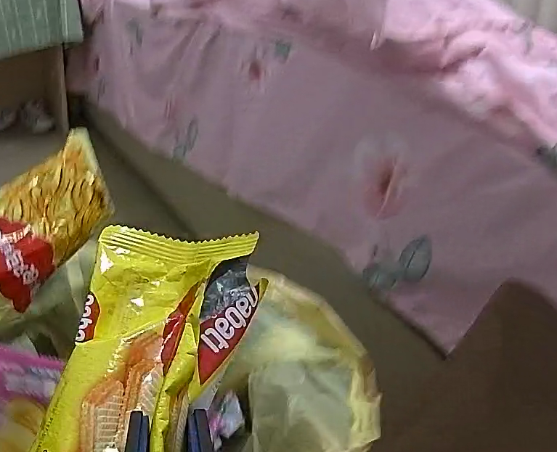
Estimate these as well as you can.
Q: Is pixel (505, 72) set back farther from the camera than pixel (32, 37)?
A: No.
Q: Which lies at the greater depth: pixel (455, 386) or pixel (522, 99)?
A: pixel (522, 99)
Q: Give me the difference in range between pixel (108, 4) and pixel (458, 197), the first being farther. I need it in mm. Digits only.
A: 690
